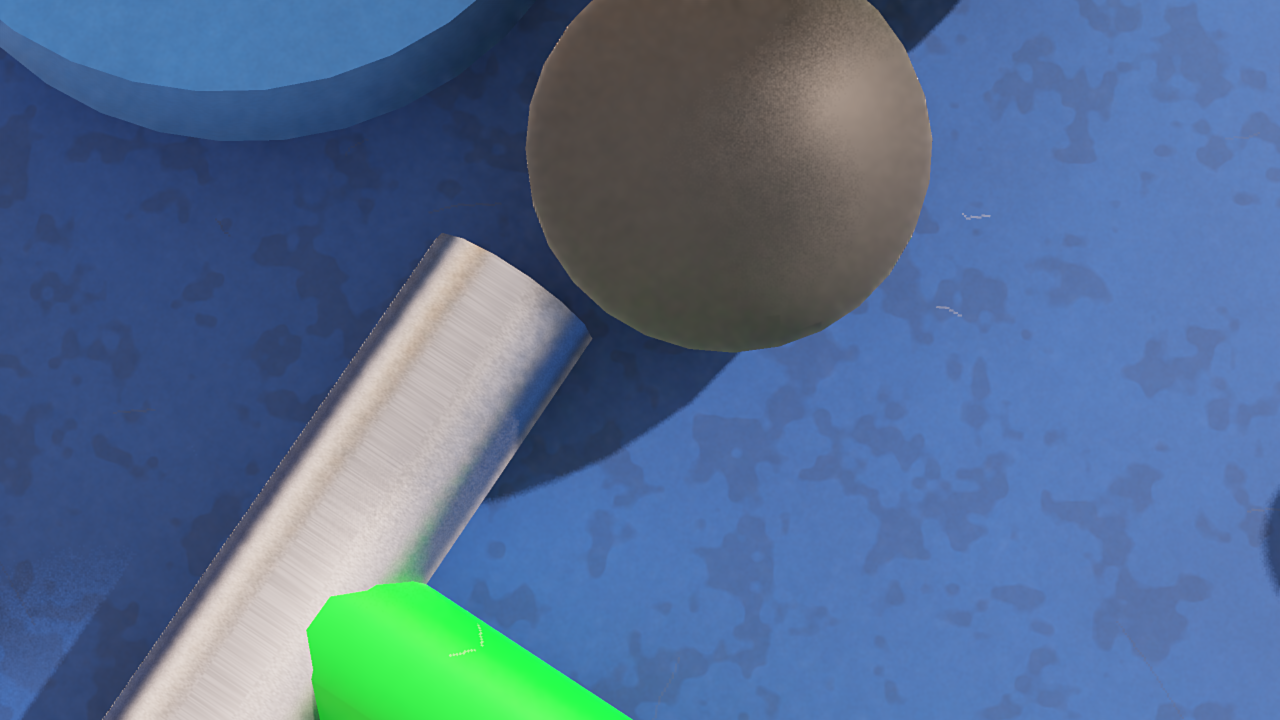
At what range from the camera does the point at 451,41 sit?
0.418 m

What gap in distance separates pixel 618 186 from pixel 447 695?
0.073m

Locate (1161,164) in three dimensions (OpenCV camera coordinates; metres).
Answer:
(0.079, -0.029, 0.432)

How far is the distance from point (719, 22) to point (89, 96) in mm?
104

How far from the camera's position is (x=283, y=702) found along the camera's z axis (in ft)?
1.276

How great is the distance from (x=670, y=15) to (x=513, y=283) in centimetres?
4.6

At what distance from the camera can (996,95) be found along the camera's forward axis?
0.434 m

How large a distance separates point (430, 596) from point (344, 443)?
2.4cm

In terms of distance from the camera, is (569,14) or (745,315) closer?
(745,315)

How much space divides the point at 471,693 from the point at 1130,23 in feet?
0.477

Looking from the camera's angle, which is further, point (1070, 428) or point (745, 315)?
point (1070, 428)

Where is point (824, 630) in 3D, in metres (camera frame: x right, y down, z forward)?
(0.027, 0.039, 0.416)

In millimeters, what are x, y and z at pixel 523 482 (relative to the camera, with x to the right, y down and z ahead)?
(-17, 18, 420)

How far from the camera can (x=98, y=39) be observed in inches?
16.12

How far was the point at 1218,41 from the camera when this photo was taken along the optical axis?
0.436 meters

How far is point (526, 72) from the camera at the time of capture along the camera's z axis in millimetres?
434

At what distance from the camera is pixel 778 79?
1.231 feet

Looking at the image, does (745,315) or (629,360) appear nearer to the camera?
(745,315)

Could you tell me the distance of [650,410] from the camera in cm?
42.3

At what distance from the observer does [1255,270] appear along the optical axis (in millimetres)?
428

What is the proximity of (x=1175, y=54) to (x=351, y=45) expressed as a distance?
12.5 centimetres
